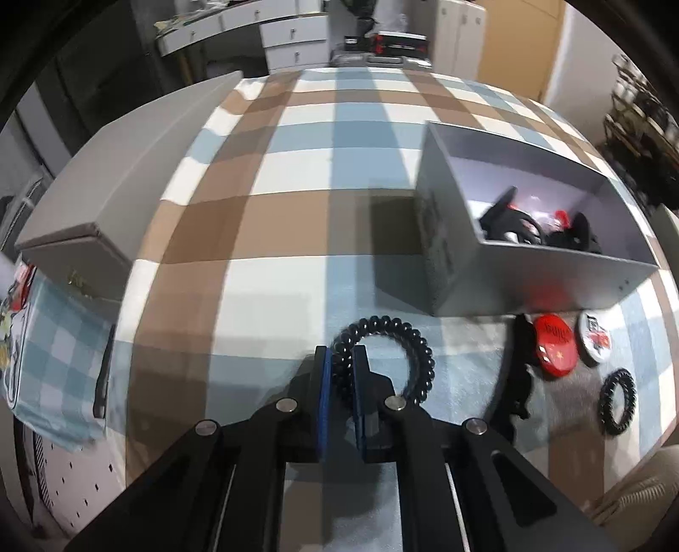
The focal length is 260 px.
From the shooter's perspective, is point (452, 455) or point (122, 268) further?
point (122, 268)

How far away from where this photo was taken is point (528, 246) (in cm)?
7.9

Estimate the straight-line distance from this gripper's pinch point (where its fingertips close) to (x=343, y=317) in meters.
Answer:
0.022

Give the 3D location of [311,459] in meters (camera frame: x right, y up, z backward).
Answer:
(-0.009, -0.050, -0.065)

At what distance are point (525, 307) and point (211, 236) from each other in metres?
0.209

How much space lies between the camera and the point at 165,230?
17.2 cm

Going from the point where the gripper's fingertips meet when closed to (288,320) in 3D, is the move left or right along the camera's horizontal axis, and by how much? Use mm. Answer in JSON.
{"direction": "left", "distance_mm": 27}

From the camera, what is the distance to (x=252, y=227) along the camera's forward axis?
0.171 m

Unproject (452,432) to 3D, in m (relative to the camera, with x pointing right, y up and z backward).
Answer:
(0.034, -0.043, -0.066)

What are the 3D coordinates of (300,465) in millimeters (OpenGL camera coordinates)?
(-18, -82, -102)

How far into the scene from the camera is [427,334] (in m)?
0.131

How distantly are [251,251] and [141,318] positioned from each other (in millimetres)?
91

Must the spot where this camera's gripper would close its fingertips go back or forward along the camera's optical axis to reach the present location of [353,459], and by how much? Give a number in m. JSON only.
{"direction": "back", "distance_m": 0.028}

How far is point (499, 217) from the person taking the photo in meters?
0.130

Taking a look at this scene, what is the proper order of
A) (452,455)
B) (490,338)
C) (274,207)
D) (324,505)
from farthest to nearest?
1. (274,207)
2. (490,338)
3. (324,505)
4. (452,455)

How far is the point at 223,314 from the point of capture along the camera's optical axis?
140 millimetres

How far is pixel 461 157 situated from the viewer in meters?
0.142

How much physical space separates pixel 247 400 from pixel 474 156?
0.198 metres

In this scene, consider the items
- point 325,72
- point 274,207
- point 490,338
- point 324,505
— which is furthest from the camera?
point 325,72

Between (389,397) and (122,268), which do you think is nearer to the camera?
(389,397)

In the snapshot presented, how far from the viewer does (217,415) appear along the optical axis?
11.3 cm

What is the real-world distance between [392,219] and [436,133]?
66 mm

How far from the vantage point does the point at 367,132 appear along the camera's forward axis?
0.228 meters

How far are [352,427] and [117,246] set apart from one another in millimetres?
232

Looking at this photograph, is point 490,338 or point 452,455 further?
point 490,338

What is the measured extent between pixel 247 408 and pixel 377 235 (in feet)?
0.411

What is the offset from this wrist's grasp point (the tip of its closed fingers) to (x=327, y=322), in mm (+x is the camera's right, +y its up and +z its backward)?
(-6, 18, -6)
